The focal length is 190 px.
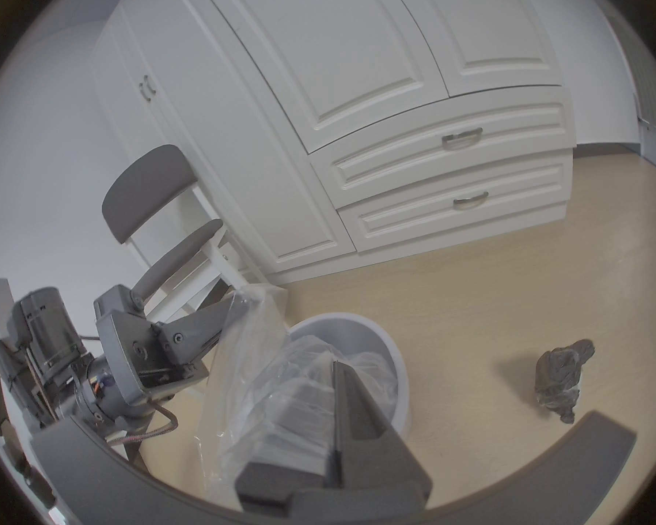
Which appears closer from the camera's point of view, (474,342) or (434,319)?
(474,342)

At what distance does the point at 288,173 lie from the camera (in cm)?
54.4

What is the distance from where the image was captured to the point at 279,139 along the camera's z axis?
479 millimetres

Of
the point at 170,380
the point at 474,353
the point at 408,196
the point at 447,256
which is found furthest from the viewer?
the point at 447,256

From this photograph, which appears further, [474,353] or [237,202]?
[237,202]

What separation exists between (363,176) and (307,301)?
1.615ft

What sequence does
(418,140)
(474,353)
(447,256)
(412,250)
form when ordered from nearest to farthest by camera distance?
(474,353), (418,140), (447,256), (412,250)

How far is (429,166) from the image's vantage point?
42.6 cm

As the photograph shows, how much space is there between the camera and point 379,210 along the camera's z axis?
1.840 ft

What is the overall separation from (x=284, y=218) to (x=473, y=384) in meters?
0.70

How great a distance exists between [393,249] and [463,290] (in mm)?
272

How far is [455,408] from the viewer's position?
257 mm

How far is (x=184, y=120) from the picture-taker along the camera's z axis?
1.503ft

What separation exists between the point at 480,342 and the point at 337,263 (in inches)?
21.42

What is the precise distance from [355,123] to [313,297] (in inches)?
23.61

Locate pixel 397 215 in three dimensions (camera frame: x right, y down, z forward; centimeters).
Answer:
(21.3, -14.4, 55.3)

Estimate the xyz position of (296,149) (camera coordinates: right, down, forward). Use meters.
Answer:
(-0.088, -0.320, 0.491)

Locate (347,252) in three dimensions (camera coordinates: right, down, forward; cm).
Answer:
(7.0, -3.6, 69.4)

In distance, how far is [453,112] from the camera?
0.33 metres

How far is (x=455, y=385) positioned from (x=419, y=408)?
0.09m

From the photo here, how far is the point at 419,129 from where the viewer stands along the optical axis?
378 mm

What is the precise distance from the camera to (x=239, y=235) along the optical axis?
753mm

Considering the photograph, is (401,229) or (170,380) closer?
(170,380)
